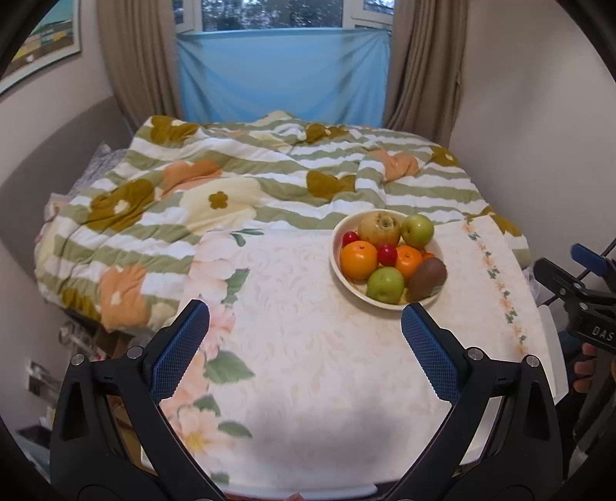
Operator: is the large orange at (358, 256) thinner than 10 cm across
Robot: yes
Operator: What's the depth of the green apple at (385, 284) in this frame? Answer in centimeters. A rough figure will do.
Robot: roughly 30 cm
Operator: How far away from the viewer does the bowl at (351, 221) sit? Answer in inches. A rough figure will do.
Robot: roughly 16 in
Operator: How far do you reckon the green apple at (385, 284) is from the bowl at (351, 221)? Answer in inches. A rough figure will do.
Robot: roughly 6 in
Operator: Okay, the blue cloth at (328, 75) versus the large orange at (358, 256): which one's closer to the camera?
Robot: the large orange
